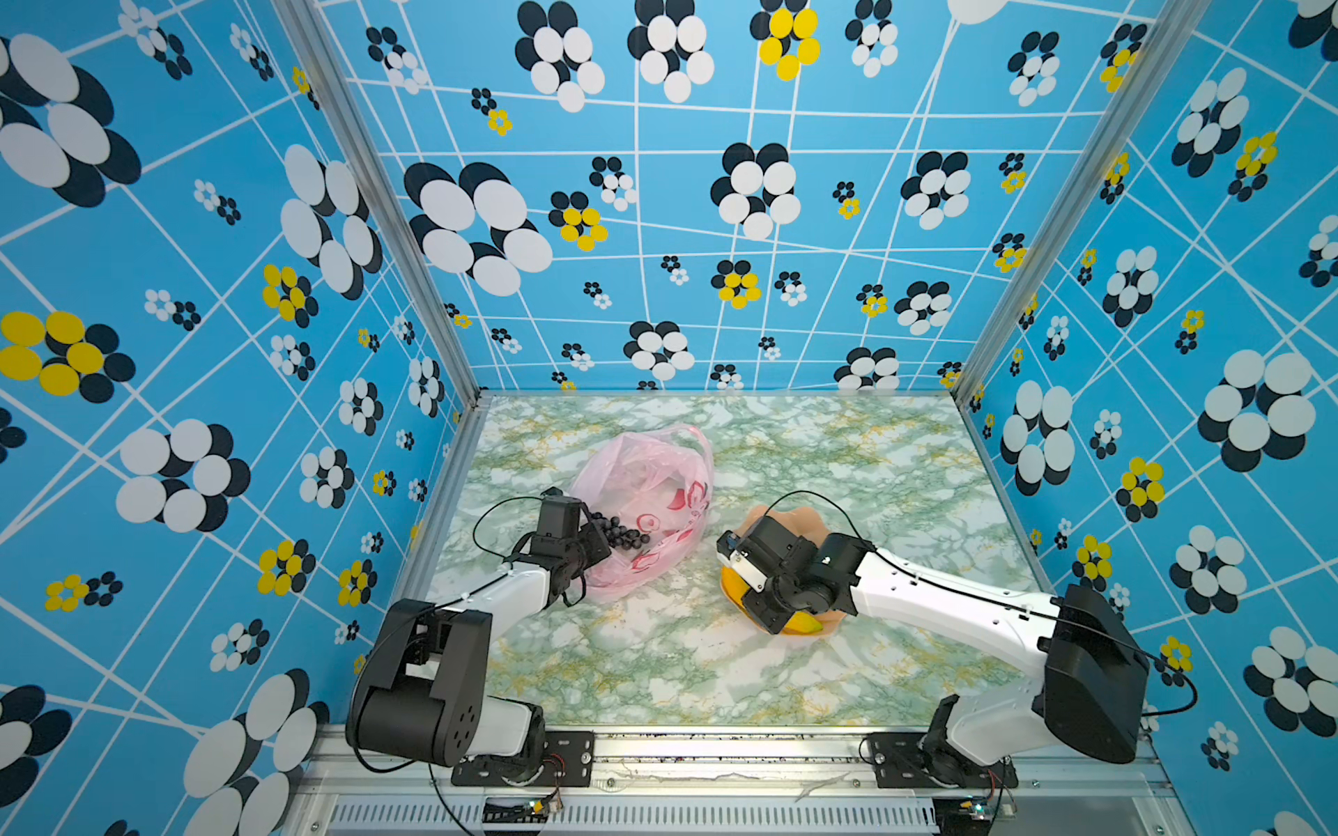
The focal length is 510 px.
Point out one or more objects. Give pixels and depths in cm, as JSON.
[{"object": "pink plastic bag", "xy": [658, 481], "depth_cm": 105.1}, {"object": "black fake grapes", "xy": [618, 536], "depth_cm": 95.1}]
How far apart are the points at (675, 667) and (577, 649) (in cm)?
16.6
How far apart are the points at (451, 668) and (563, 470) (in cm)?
66.0
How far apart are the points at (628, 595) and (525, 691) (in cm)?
21.9
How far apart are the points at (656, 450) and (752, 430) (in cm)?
27.4
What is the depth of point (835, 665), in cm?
84.0
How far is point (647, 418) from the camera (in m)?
1.178
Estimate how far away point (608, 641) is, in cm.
86.4
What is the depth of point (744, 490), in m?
1.058
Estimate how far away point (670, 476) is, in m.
1.057
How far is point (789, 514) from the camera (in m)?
0.981
